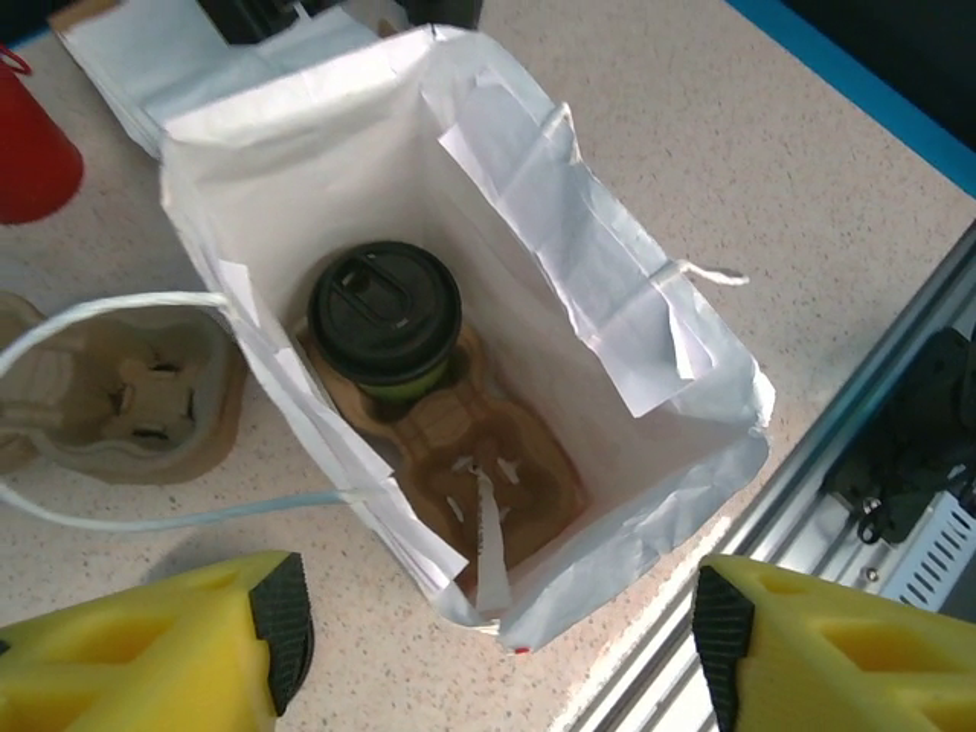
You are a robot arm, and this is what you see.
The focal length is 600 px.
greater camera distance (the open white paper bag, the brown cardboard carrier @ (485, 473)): brown cardboard carrier
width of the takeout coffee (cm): 8.8
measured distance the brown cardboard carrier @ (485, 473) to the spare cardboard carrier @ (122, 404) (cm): 24.5
